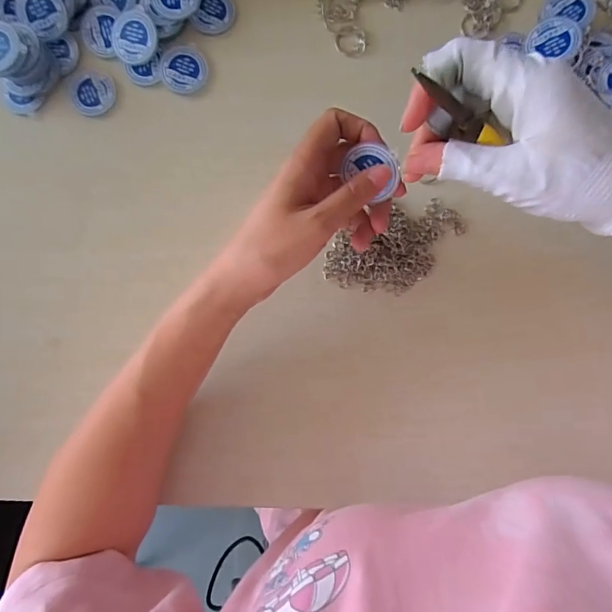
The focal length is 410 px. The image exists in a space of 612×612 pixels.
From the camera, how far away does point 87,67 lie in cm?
33.8

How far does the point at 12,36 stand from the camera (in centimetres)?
30.9

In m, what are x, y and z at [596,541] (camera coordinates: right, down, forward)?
(0.136, 0.110, 0.194)

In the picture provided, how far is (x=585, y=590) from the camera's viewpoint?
171 mm

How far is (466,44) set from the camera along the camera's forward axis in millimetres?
198

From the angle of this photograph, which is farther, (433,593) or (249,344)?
(249,344)

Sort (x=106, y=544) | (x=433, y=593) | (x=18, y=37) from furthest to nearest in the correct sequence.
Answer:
(x=18, y=37) > (x=106, y=544) > (x=433, y=593)

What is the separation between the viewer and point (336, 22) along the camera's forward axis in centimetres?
33.4

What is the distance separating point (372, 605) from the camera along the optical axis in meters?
0.189

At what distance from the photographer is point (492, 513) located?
9.18 inches

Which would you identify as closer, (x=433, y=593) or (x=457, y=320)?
(x=433, y=593)

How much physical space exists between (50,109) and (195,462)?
0.993ft

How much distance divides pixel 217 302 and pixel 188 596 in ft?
0.602

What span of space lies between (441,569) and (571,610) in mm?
58

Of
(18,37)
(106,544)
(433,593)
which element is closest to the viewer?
(433,593)

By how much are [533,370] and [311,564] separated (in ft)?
0.734

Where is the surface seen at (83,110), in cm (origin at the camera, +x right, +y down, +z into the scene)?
(-17.8, -15.7, 33.2)

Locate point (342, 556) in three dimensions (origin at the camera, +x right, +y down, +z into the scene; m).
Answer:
(0.019, 0.130, 0.215)

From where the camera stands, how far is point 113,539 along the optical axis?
0.862 ft

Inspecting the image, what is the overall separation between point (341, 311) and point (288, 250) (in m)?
0.109

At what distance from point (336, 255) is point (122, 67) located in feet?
0.754

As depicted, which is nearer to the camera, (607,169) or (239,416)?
(607,169)

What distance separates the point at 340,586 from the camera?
20.2cm
